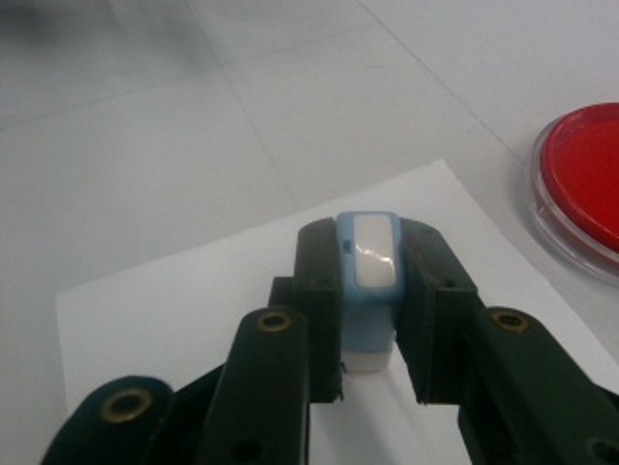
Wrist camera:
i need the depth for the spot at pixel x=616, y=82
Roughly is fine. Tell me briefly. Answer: That's 8 in.
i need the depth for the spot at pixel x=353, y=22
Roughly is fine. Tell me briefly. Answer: That's 9 in.
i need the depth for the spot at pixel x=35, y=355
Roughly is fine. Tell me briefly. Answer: That's 5 in.
